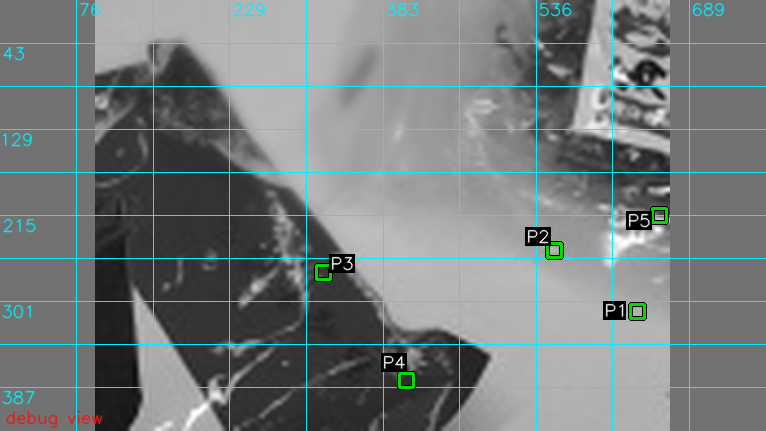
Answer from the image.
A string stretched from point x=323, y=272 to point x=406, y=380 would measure 3 centimetres.
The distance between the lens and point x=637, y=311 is 27 centimetres.
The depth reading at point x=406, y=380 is 22 centimetres.
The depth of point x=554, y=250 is 27 centimetres.
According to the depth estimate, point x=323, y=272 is 23 centimetres from the camera.
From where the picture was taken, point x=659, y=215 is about 27 centimetres away.
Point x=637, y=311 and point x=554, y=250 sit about 3 centimetres from each other.
